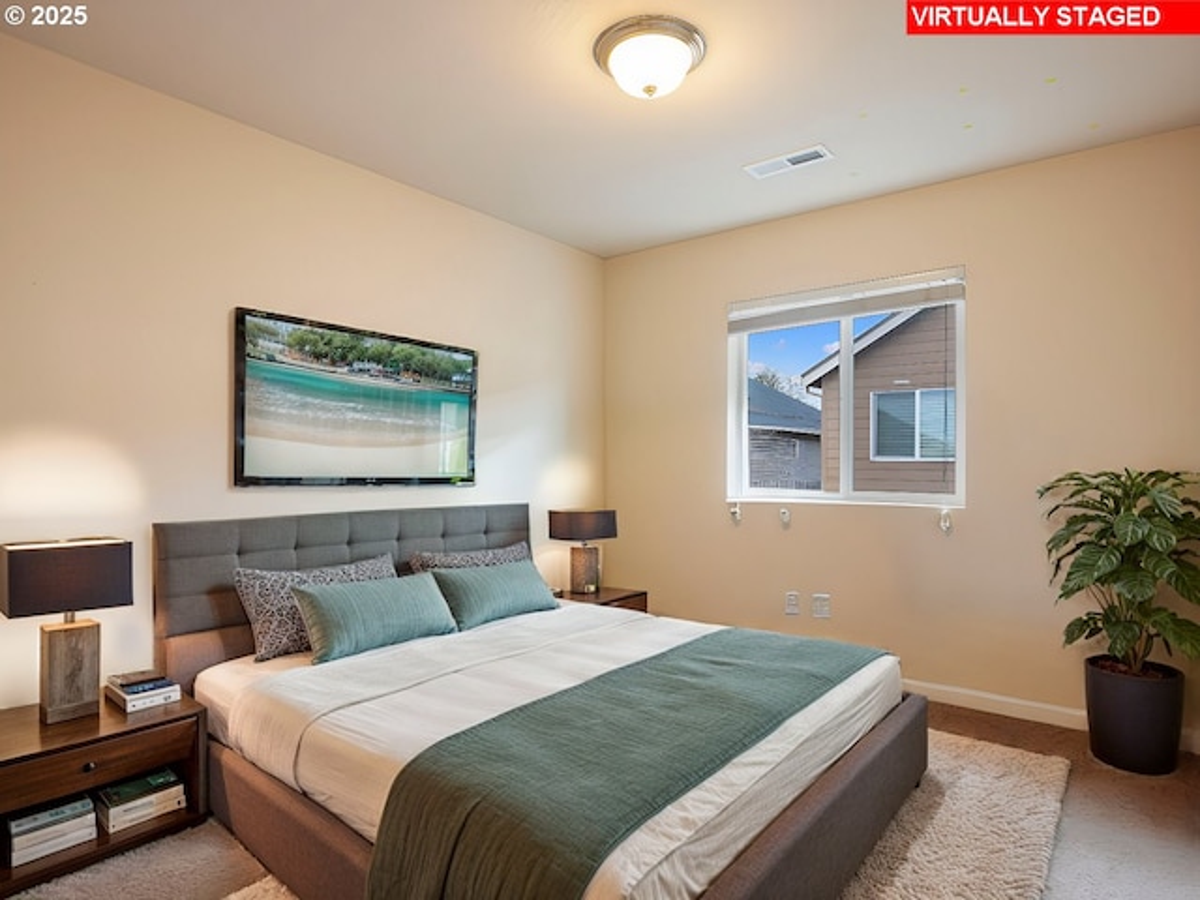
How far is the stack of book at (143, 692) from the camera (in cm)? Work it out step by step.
Edge pixels: (107, 697), (178, 684)
True size ≈ 26.8 cm
Size in pixels = √((178 - 107)² + (697 - 684)²) = 72 px
Focal length ≈ 660 px
Distance from the camera = focal length × true size / size in pixels = 660 × 26.8 / 72 = 245.7 cm
